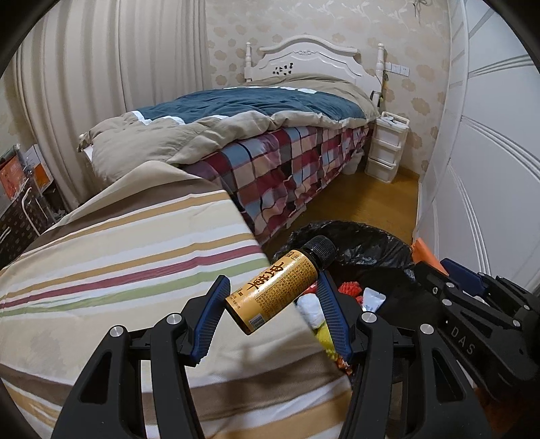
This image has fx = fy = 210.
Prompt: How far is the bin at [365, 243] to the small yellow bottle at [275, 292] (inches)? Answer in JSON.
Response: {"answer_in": 11.5}

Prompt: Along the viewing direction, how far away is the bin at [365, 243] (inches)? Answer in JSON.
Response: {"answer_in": 13.4}

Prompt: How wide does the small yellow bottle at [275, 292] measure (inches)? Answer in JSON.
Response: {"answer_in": 0.9}

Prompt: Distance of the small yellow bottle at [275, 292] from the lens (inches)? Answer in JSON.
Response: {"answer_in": 3.9}

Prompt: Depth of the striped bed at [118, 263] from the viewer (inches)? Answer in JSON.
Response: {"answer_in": 7.4}

